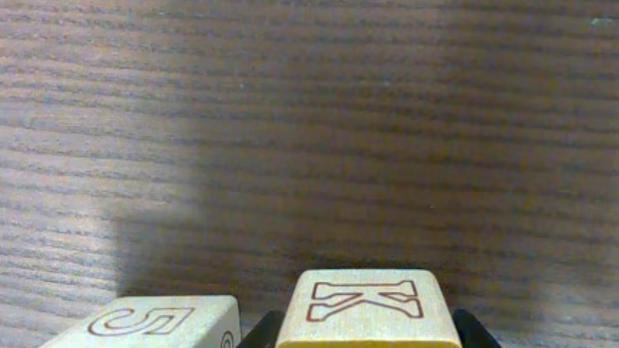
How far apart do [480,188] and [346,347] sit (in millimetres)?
46

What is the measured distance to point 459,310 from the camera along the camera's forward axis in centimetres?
9.0

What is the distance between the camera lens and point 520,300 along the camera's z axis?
0.10 meters

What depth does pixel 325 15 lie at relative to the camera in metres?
0.10

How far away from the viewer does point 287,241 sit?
0.10 m

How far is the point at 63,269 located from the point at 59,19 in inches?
2.27

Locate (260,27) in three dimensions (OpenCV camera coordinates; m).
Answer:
(-0.010, -0.031, 0.100)

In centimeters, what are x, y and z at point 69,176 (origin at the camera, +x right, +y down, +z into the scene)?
(-5.5, 0.1, 11.3)

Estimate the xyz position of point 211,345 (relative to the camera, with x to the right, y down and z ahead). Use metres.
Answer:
(-0.019, 0.034, 0.094)

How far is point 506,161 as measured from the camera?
3.70 inches

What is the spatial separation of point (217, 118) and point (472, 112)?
55 mm

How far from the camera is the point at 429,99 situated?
9.5cm

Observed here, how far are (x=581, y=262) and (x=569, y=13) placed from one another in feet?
0.17

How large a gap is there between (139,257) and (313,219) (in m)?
0.04

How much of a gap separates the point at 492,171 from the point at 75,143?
0.09 m

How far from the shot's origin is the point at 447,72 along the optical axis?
0.09 meters

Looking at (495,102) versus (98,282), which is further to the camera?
(98,282)

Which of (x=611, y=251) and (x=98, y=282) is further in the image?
(x=98, y=282)

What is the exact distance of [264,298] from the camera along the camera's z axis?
10.8 centimetres

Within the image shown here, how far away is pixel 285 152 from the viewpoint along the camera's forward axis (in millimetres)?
102
